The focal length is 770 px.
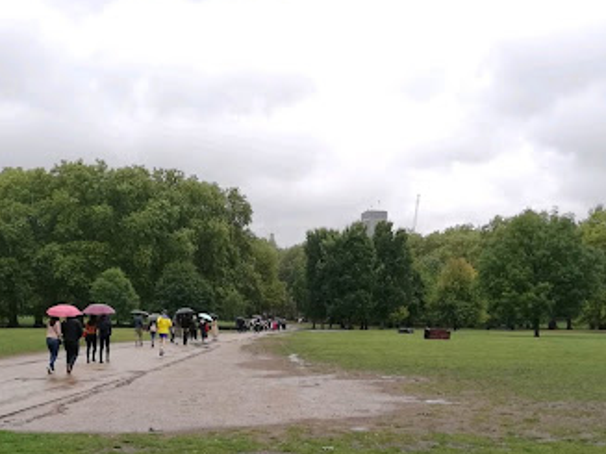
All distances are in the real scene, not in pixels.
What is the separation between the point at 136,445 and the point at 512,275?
222ft

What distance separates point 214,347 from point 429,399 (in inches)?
1068

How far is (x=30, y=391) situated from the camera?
58.1 ft

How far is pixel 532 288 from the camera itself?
73183 mm

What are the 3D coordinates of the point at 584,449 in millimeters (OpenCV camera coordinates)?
(4156, 3296, 11328)

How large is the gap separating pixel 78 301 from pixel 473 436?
7117 centimetres

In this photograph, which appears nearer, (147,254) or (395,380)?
(395,380)

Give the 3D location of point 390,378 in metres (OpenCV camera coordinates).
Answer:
(2.67, 4.69, 23.51)

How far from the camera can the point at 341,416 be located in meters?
14.7

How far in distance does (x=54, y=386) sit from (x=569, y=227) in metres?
67.5

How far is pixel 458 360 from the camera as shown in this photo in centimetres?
3279

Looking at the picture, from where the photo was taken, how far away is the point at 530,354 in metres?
37.6

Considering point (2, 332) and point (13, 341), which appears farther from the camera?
point (2, 332)

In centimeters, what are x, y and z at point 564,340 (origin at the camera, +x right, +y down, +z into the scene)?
(2070, 908, 6165)

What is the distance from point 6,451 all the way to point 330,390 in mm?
11210

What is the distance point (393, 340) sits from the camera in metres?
56.5

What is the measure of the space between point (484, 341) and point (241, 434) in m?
45.6

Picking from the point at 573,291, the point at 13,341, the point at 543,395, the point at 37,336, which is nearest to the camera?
the point at 543,395

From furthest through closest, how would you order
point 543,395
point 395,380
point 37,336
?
1. point 37,336
2. point 395,380
3. point 543,395

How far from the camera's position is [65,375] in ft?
73.8

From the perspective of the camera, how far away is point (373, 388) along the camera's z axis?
20601mm

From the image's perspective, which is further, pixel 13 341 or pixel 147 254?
pixel 147 254

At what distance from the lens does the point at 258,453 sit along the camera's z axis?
10.4 meters
